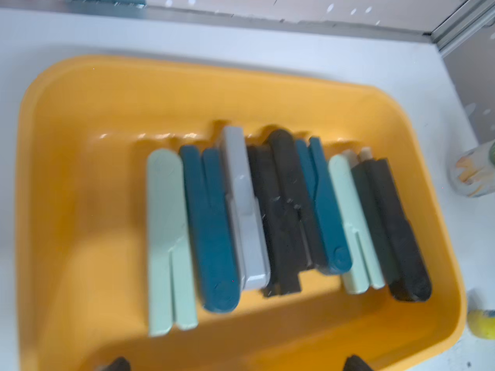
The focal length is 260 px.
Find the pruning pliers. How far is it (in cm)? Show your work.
Location: (211, 230)
Edges: (199, 152), (223, 313)
Size in pixels = √((223 - 199)² + (313 - 152)²) = 163 px
Actual size ≈ 13.3 cm
Distance from the camera = focal length × actual size / size in pixels = 260 × 13.3 / 163 = 21.2 cm
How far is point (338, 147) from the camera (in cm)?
33.2
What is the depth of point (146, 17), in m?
0.31
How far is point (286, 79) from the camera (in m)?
0.24
